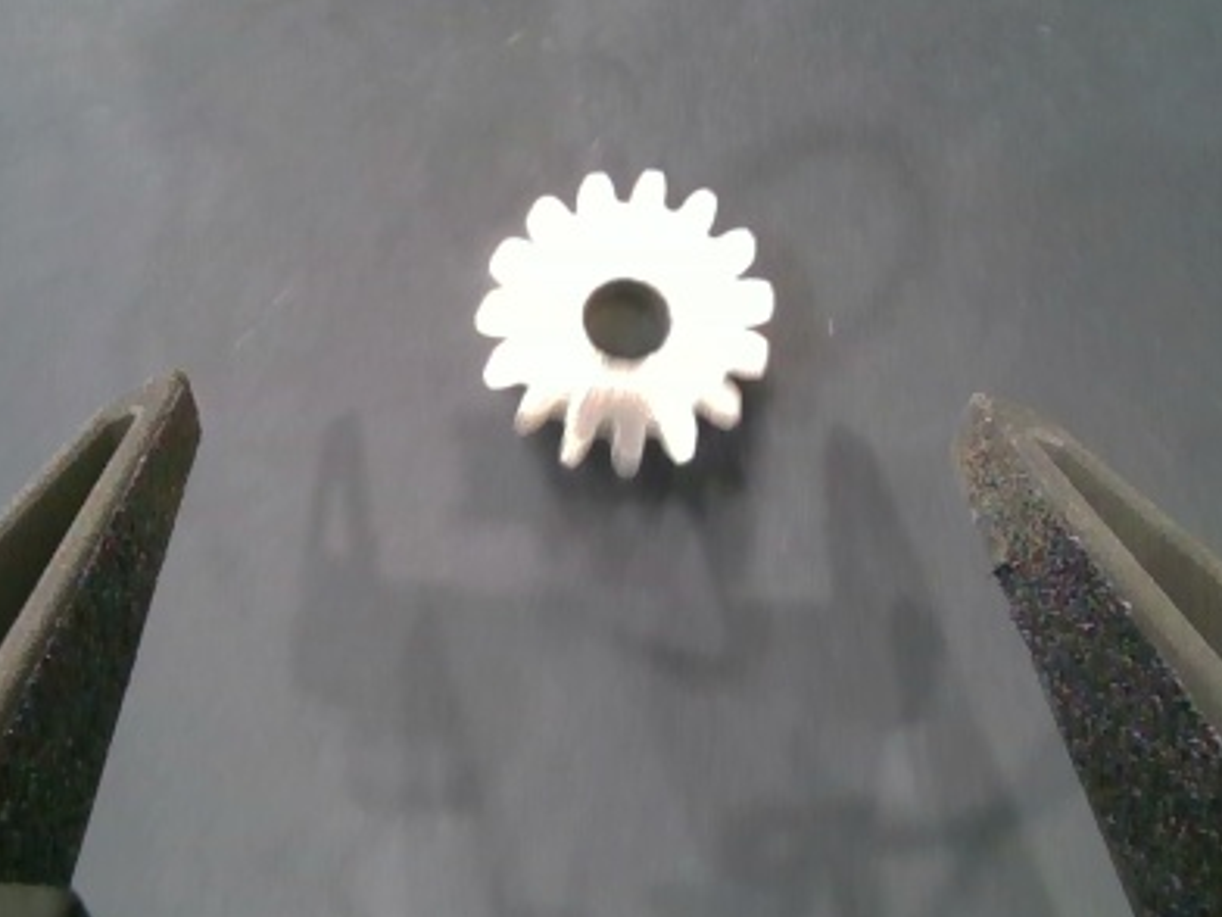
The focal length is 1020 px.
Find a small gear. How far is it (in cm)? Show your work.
Location: (621, 313)
Opposite edges: (478, 324), (759, 324)
Size in pixels = 759 - 478 = 281 px
True size ≈ 4.8 cm
Depth = focal length · true size / size in pixels = 1020 · 4.8 / 281 = 17.4 cm
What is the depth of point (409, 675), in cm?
21.2
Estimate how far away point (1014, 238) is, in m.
0.198
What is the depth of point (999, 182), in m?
0.198
